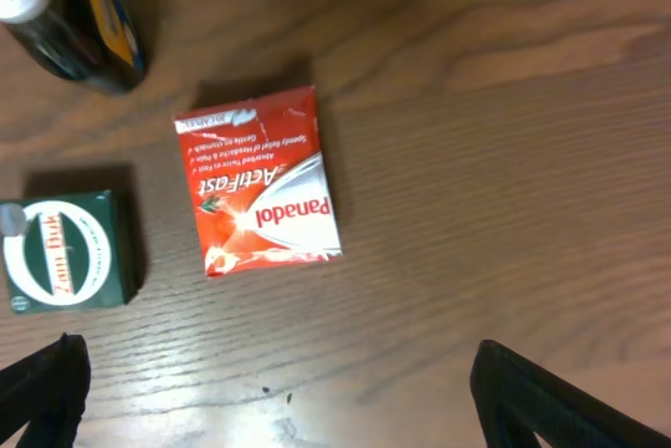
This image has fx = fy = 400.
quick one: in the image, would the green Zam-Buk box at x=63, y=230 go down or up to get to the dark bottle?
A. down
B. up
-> B. up
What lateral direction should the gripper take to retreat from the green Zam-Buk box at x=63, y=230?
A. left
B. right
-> B. right
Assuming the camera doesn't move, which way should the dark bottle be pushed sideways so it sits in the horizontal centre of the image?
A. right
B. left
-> A. right
